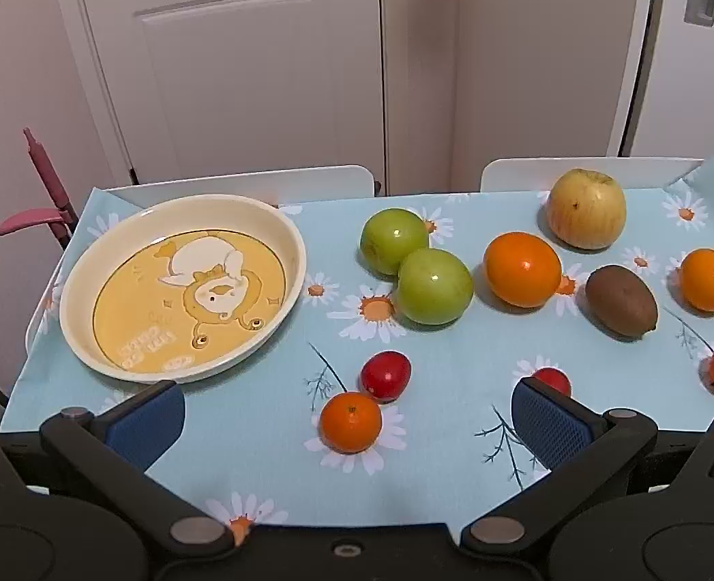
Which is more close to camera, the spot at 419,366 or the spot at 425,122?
The spot at 419,366 is nearer the lens.
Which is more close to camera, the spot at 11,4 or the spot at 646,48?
The spot at 646,48 is nearer the lens.
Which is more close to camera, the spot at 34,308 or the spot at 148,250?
The spot at 148,250 is nearer the lens.
